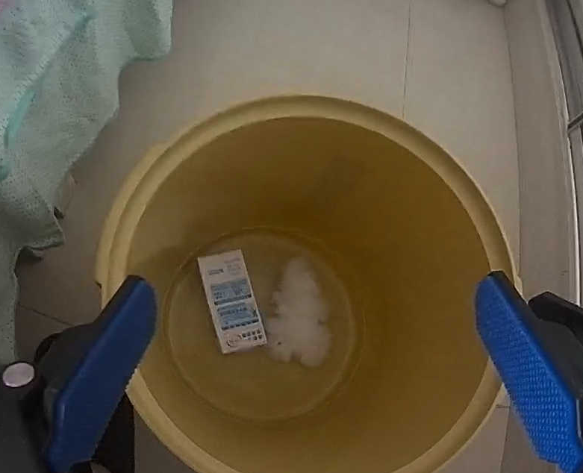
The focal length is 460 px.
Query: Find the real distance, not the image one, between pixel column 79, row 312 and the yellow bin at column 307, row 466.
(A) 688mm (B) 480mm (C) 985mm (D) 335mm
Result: (D)
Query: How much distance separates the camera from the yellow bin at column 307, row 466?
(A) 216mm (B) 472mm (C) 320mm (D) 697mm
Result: (C)
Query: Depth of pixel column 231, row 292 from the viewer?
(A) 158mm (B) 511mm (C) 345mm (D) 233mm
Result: (B)
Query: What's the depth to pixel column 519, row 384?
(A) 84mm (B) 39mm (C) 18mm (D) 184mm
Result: (A)
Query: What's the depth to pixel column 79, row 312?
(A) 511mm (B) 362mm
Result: (A)
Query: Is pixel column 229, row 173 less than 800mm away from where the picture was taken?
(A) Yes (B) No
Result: (A)
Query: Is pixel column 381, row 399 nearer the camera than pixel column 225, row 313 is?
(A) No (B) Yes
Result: (B)
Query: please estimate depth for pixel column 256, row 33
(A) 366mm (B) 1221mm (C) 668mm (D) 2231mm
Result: (C)
